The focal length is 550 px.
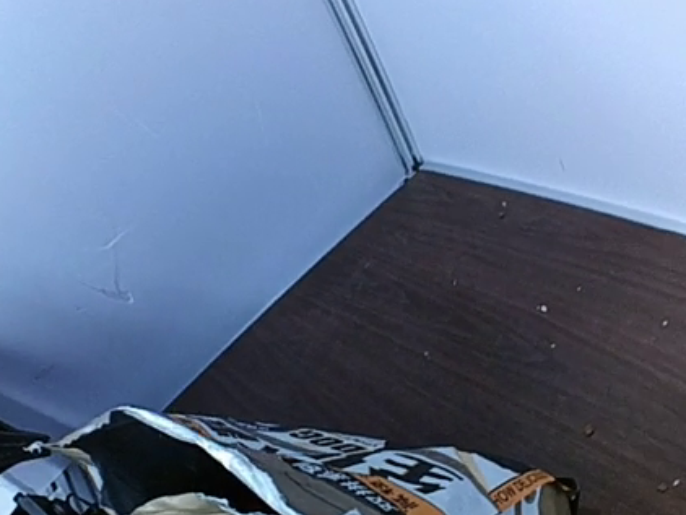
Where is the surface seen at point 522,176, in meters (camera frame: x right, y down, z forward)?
(0.261, -0.122, 0.773)

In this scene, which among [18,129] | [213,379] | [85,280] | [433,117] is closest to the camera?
[18,129]

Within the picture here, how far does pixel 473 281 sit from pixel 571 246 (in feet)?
0.43

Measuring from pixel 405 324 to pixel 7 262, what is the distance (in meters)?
0.51

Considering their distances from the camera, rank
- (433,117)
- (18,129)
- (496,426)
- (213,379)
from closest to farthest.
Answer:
(496,426)
(18,129)
(213,379)
(433,117)

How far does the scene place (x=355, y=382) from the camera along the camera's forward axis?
62.5 cm

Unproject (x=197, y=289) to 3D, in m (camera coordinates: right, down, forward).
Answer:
(-0.213, 0.046, 0.791)

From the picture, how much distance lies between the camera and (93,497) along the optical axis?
2.174ft

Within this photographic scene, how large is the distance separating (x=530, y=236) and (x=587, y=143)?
5.59 inches

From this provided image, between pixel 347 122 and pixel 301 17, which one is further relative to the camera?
pixel 347 122

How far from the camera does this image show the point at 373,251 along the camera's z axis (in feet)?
2.62

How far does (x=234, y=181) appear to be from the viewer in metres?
0.79

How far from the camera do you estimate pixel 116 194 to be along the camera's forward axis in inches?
27.07

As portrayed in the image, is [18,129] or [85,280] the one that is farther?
[85,280]

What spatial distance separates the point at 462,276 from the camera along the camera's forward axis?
0.68m

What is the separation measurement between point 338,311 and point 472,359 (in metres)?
0.21

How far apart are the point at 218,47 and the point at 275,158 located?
188mm

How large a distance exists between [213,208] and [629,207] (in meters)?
0.57

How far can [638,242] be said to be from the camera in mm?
593

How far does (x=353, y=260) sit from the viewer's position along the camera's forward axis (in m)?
0.80

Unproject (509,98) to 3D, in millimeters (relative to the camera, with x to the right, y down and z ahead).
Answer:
(221, -217, 699)

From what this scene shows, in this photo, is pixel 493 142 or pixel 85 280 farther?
pixel 493 142

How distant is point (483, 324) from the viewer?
608 mm
